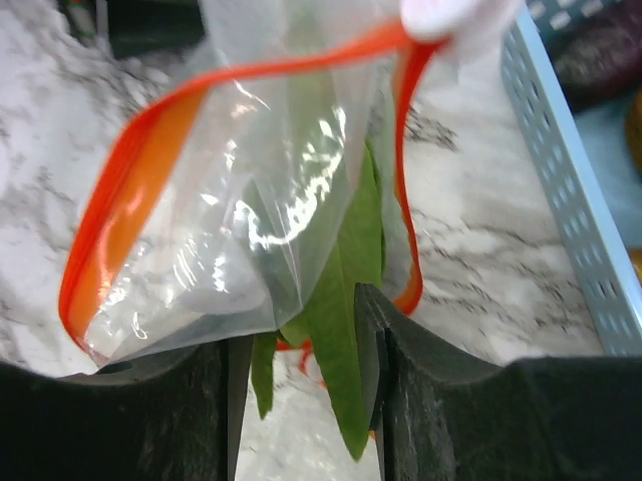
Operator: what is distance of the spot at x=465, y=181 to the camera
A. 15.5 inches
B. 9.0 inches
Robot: B
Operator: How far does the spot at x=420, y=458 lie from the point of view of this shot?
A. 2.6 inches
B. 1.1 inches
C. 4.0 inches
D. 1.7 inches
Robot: A
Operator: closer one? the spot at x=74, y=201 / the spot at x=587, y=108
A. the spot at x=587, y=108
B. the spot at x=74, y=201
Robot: A
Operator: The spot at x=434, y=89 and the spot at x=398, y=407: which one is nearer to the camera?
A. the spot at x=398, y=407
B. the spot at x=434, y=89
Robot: A
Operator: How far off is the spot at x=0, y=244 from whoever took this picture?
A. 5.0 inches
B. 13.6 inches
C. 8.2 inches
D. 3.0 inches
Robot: B
